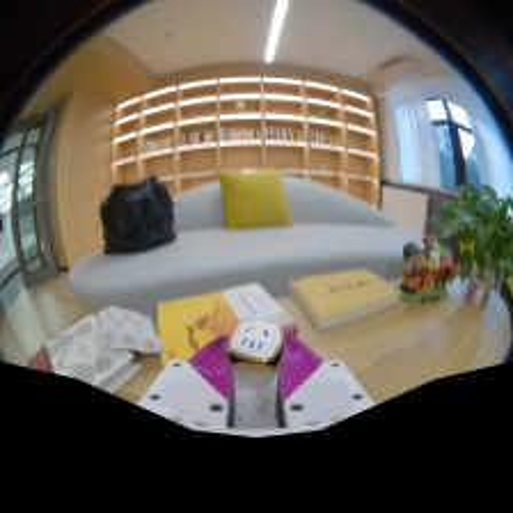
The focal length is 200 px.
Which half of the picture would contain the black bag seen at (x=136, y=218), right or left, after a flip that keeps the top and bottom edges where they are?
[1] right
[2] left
[1]
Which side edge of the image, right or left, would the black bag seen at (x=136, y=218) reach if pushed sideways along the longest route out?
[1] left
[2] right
[2]
